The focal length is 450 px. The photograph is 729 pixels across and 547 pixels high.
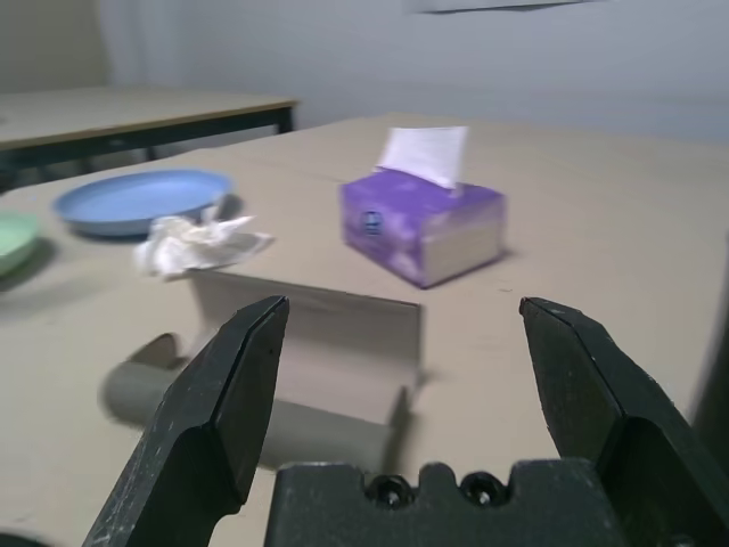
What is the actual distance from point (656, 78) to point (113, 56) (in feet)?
8.832

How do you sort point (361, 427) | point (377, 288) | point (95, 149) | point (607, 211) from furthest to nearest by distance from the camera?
1. point (95, 149)
2. point (607, 211)
3. point (377, 288)
4. point (361, 427)

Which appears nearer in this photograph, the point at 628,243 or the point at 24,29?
the point at 628,243

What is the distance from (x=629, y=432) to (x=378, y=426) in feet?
0.428

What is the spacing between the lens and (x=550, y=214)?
52.1cm

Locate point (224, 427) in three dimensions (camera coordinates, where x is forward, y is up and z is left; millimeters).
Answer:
(80, -28, 24)

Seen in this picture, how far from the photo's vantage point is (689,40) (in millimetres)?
1140

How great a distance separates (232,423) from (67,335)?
283mm

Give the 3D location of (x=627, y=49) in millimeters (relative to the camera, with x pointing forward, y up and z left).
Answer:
(1229, 605, -732)

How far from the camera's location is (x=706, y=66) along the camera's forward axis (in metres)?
1.138

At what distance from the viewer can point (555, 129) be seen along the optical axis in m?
1.021

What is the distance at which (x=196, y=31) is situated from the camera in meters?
2.312

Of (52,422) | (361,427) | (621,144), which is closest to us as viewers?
(361,427)

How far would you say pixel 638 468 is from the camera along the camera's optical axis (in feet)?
0.252

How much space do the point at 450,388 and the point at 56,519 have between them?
0.199m

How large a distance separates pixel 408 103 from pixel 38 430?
1.701 meters

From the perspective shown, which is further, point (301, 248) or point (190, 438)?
point (301, 248)

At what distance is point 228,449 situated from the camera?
8.2cm

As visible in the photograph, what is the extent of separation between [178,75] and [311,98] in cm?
103.6

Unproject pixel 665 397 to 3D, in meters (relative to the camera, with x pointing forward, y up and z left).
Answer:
(0.080, -0.023, -0.055)

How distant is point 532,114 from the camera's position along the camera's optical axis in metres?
1.451

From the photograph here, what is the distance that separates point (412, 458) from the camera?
0.712 feet

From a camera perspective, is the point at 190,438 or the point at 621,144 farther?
the point at 621,144
